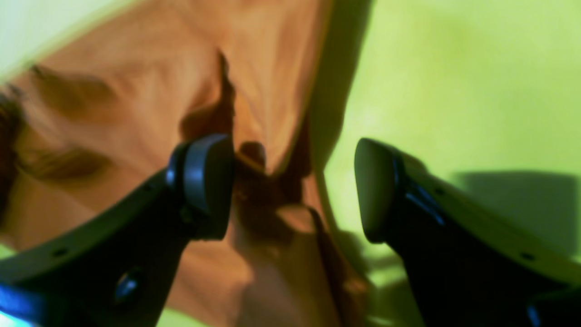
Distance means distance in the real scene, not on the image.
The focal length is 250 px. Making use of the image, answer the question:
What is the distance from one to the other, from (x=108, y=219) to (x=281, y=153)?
0.066 m

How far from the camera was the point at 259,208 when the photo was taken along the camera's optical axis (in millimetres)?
117

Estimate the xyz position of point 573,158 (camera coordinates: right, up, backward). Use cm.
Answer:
(11.3, 0.2, -9.8)

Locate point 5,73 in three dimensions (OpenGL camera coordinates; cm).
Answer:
(-25.1, 8.0, -21.3)

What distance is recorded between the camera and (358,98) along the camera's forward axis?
124mm

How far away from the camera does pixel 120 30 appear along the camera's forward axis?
0.146m

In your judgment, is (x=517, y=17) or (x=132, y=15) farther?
(x=132, y=15)

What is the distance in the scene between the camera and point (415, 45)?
11.6 centimetres

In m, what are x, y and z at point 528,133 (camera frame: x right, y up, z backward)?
(0.099, 0.013, -0.102)

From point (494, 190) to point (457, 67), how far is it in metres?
0.056

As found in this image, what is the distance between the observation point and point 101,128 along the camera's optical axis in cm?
14.5

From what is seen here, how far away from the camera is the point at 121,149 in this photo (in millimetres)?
140

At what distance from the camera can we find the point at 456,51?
0.111 meters

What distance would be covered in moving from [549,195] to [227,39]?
160 millimetres

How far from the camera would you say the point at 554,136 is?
100mm

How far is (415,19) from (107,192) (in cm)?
18.9

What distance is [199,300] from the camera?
128 mm

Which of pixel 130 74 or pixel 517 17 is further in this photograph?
pixel 130 74

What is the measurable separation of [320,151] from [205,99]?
0.211ft

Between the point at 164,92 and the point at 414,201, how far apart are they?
0.133 metres
